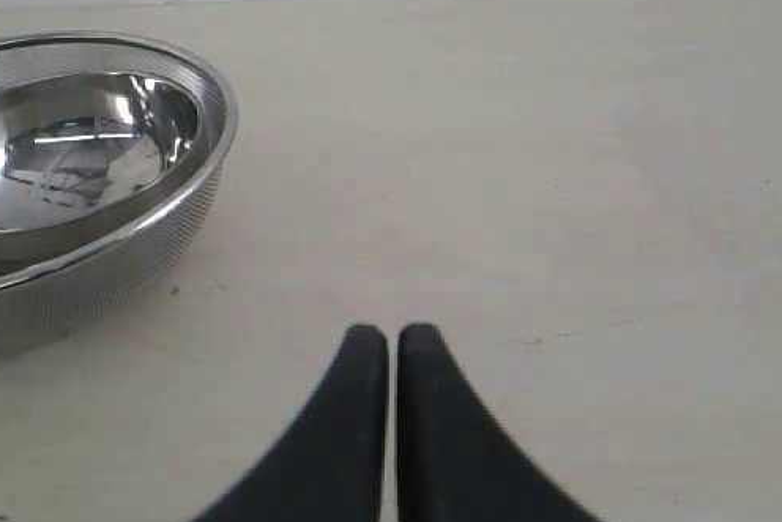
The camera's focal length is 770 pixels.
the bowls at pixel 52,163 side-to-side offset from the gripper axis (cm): left by 17.9
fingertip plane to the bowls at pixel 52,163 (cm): 28.1
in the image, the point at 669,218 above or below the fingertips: above
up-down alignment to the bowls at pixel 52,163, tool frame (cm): down by 6.7
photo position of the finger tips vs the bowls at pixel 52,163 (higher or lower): lower
